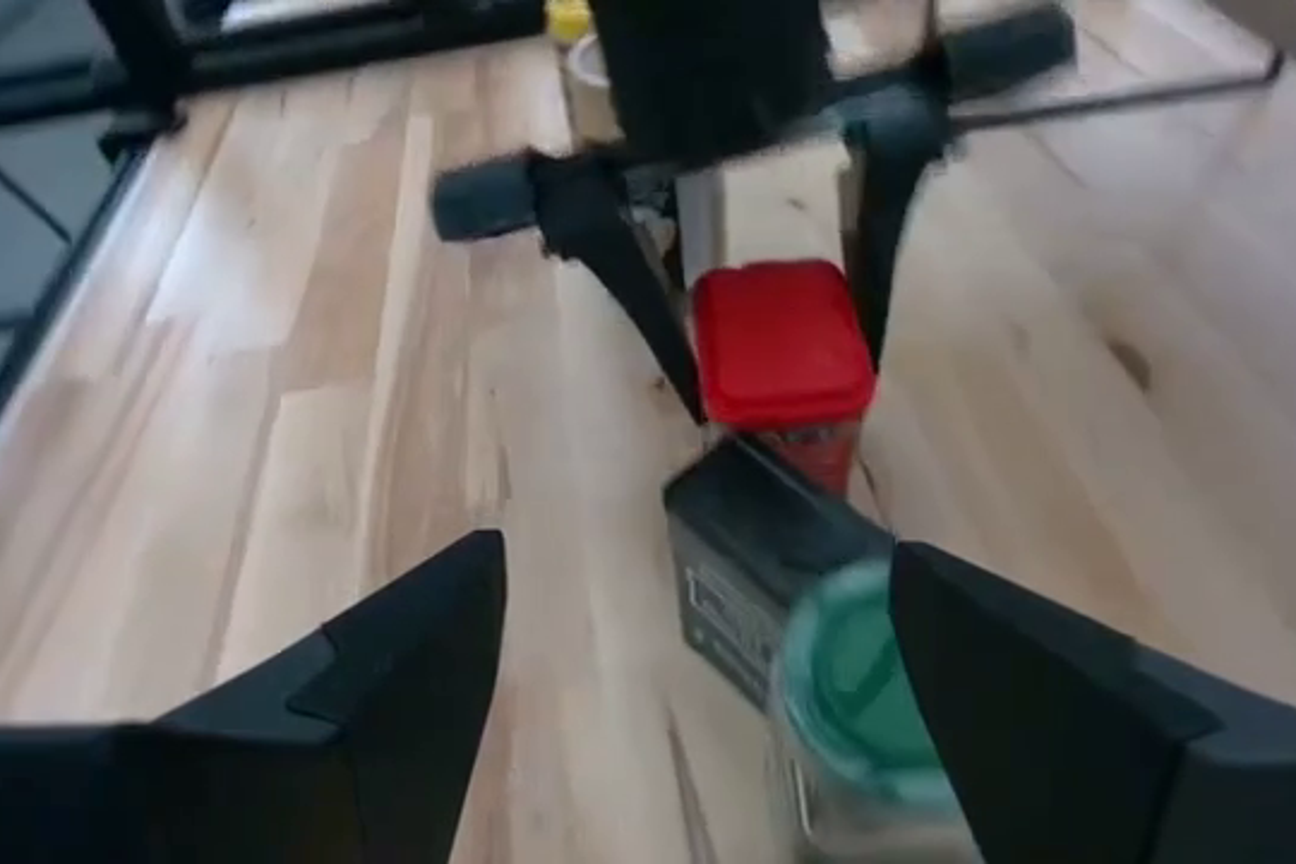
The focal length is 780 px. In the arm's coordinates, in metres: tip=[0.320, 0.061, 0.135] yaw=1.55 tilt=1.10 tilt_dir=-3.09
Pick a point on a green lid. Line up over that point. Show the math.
Green lid: pixel (848, 697)
Going straight down, the gripper lands at: (744, 849)
Gap right in the picture ≈ 0.021 m
Gap up in the picture ≈ -0.004 m
Picture right, in the arm's axes = (cos(yaw), sin(yaw)) = (cos(1.55), sin(1.55)) = (0.021, 1.000)
Picture up, in the arm's axes = (-sin(yaw), cos(yaw)) = (-1.000, 0.021)
Move = gap right × picture right + gap up × picture up = 0.021 × (0.021, 1.000) + (-0.004) × (-1.000, 0.021) = (0.004, 0.021) m
Target = tip + move = (0.320, 0.061) + (0.004, 0.021) = (0.324, 0.082) m
Length of the move = √(0.004² + 0.021²) = 0.021 m
Lined up to begin with (within 0.02 m)? 0.021 ≥ 0.02, so no
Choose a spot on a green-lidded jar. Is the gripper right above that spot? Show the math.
Green-lidded jar: pixel (858, 776)
Going straight down, the gripper lands at: (744, 849)
Gap right in the picture ≈ 0.020 m
Gap up in the picture ≈ -0.017 m (measured parallel to the ground, though from here the point appears above the landing spot)
Picture right, in the arm's axes = (cos(yaw), sin(yaw)) = (cos(1.55), sin(1.55)) = (0.021, 1.000)
Picture up, in the arm's axes = (-sin(yaw), cos(yaw)) = (-1.000, 0.021)
Move = gap right × picture right + gap up × picture up = 0.020 × (0.021, 1.000) + (-0.017) × (-1.000, 0.021) = (0.017, 0.020) m
Target = tip + move = (0.320, 0.061) + (0.017, 0.020) = (0.337, 0.081) m
Length of the move = √(0.017² + 0.020²) = 0.026 m
Lined up (within 0.02 m)? 0.026 ≥ 0.02, so no
